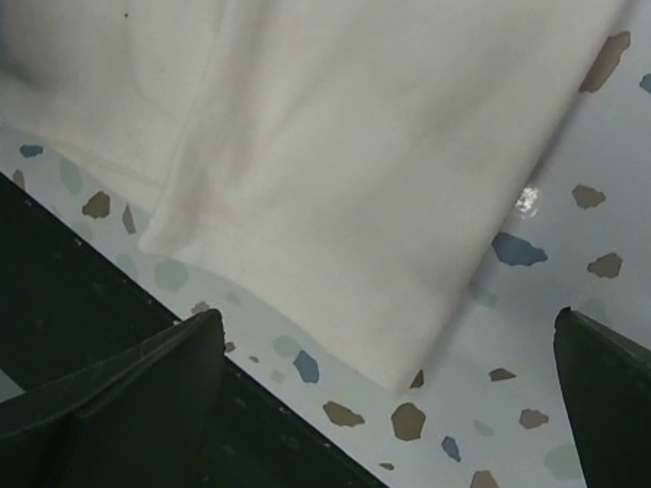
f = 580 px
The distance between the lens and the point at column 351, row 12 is 20.0 cm.
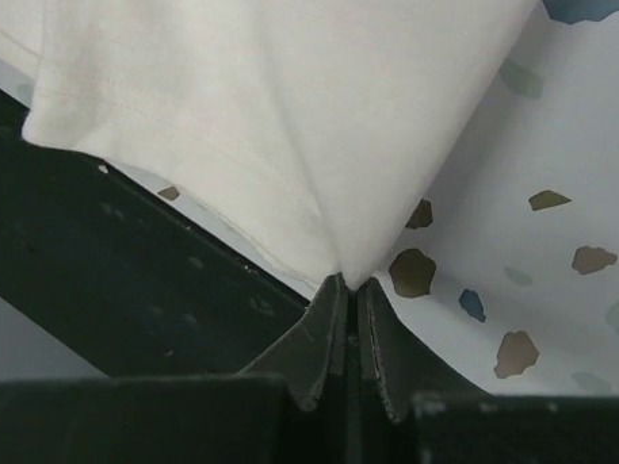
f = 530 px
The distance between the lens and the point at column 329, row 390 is 7.3 cm.
